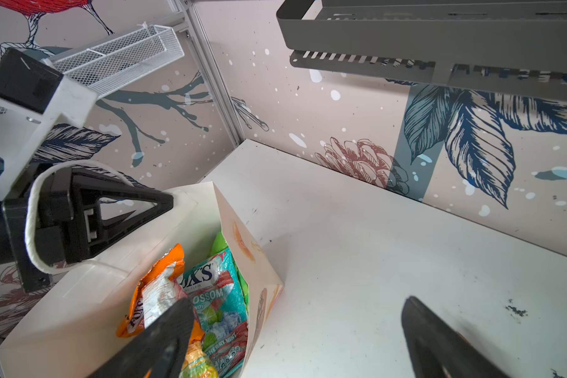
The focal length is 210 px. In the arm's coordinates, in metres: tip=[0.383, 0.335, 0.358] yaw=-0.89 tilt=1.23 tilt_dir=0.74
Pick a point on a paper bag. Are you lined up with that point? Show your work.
Paper bag: at (63, 336)
Spot straight below the gripper: (330, 373)
Offset right in the picture ≈ -0.249 m
Offset up in the picture ≈ 0.015 m
Picture right, in the arm's axes = (cos(yaw), sin(yaw)) = (cos(-0.89), sin(-0.89)) = (0.629, -0.777)
Picture up, in the arm's axes = (-sin(yaw), cos(yaw)) = (0.777, 0.629)
Move = offset right · picture right + offset up · picture up = -0.249 · (0.629, -0.777) + 0.015 · (0.777, 0.629) = (-0.145, 0.203) m
New position = tip + move = (0.383, 0.335) + (-0.145, 0.203) = (0.238, 0.538) m
Distance to move = √((-0.145)² + 0.203²) = 0.249 m
Lined up (within 0.02 m)? 0.249 ≥ 0.02, so no
